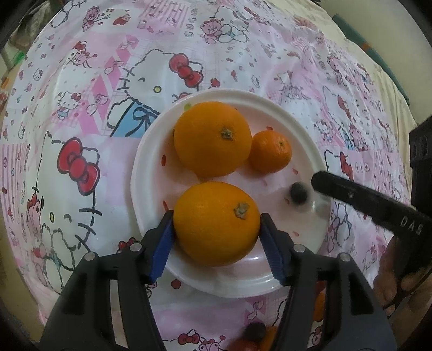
**Question:** For a two-finger grasp, how wide is the large orange seen at <216, 223>?
A) 2.2 inches B) 4.4 inches
**Answer:** A

**Question:** Which object has the greater depth, the large orange seen at <216, 223> or the small mandarin seen at <271, 151>?
A) the large orange B) the small mandarin
**Answer:** B

**Question:** Please tell me the depth of the white plate seen at <151, 159> as seen from the camera.
A) 43.1 inches B) 9.9 inches C) 20.7 inches D) 4.8 inches
**Answer:** D

**Question:** How far does the white plate seen at <151, 159> sit from the large orange seen at <216, 223>?
A) 4.3 inches B) 1.1 inches C) 1.8 inches D) 2.8 inches
**Answer:** D

